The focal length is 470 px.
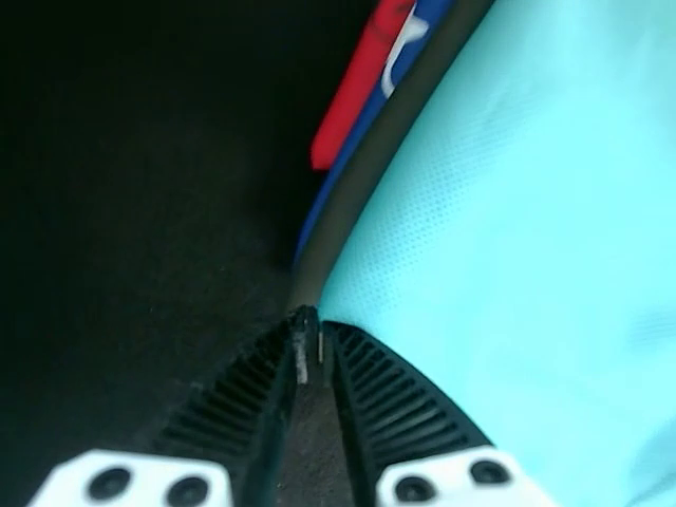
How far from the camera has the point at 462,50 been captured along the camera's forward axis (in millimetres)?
144

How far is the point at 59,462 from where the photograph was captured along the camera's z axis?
0.218 m

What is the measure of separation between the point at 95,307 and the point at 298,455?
116mm

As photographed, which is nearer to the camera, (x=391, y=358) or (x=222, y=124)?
(x=391, y=358)

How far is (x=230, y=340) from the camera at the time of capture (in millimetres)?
219

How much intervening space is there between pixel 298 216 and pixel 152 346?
88 mm

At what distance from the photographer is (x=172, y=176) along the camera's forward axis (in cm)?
20.5

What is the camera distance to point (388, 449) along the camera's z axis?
8.6 centimetres

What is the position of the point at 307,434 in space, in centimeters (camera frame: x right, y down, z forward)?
(-2.2, 8.7, 23.0)

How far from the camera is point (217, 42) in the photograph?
19.9 cm

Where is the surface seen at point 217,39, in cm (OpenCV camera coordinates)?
(-5.7, -8.9, 19.9)

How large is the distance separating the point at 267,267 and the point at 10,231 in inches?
4.24

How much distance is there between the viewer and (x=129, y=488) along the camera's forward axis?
2.89 inches

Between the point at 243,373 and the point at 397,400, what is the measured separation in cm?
3.4

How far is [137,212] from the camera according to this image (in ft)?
0.675

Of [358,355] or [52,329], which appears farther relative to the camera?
[52,329]

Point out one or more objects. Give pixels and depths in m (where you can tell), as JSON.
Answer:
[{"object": "red shirt", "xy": [359, 83], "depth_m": 0.191}, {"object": "teal shirt", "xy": [508, 211]}]
